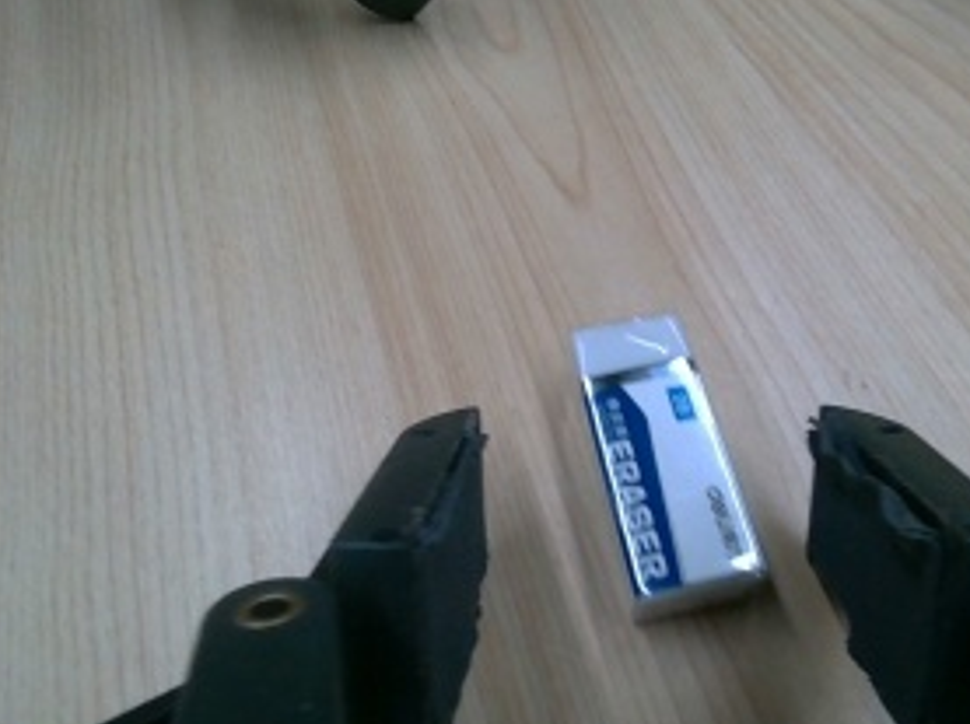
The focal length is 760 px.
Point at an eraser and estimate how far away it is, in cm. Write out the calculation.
Location: (670, 470)
Endpoints: (636, 321), (704, 603)
Span in pixels = √((704 − 636)² + (603 − 321)²) = 290 px
Physical span ≈ 4.4 cm
Depth = focal length × physical span ÷ span in pixels = 760 × 4.4 ÷ 290 = 11.5 cm
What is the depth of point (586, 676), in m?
0.099
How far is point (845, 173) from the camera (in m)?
0.147
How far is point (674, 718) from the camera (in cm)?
9.7
